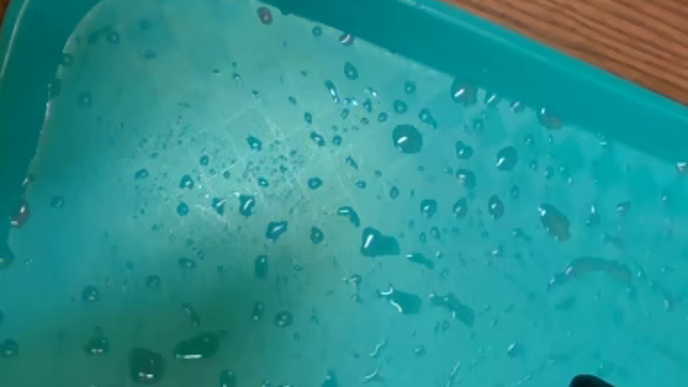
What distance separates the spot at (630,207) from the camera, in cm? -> Close to 23 cm.
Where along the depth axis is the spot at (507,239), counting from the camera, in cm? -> 21 cm or so.
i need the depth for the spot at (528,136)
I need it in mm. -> Roughly 213 mm from the viewpoint.
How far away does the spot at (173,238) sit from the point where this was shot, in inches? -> I'd say 7 in.
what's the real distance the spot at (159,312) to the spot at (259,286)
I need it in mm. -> ~31 mm
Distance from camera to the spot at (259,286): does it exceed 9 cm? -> Yes
